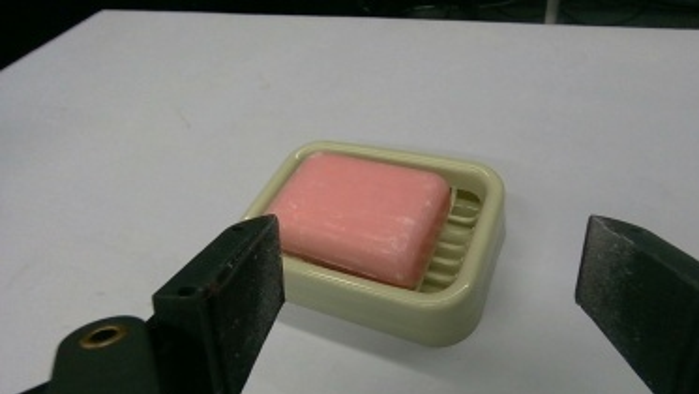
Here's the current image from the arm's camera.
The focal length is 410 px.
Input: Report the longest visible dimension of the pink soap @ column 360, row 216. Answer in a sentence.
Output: At full length, the pink soap @ column 360, row 216 measures close to 0.078 meters.
